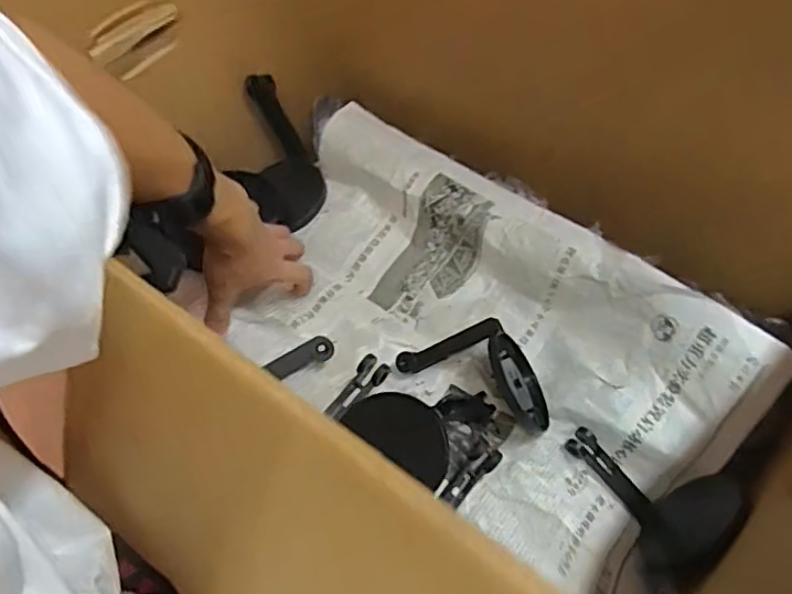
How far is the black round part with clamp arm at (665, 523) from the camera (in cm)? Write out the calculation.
Edge pixels: (565, 444), (734, 541)
Actual span: about 17.6 cm
Span in pixels = sqrt((734 - 565)^2 + (541 - 444)^2) = 195 px
Focal length: about 630 px
Distance from the camera = focal length * actual span / span in pixels = 630 * 17.6 / 195 = 56.9 cm
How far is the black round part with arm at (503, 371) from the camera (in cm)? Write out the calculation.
Edge pixels: (397, 354), (550, 424)
Actual span: about 16.2 cm
Span in pixels = sqrt((550 - 397)^2 + (424 - 354)^2) = 168 px
Distance from the camera = focal length * actual span / span in pixels = 630 * 16.2 / 168 = 60.8 cm
